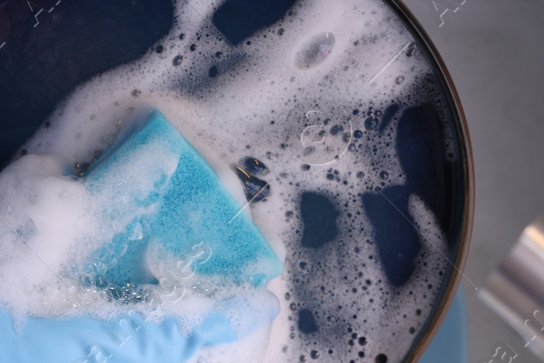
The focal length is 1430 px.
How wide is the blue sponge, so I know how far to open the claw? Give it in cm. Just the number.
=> 5.9
